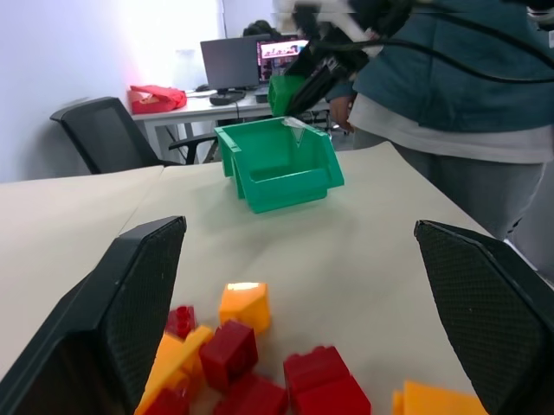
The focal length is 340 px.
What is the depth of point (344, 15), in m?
0.31
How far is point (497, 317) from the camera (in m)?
0.07
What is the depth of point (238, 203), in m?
0.49
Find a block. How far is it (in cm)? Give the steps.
Pixel: (289, 92)
Opposite edges: (282, 115), (288, 75)
Span in the image = sqrt((288 - 282)^2 + (115 - 75)^2) = 40 px
Real span ≈ 4.8 cm
Depth = focal length * real span / span in the image = 340 * 4.8 / 40 = 40.8 cm
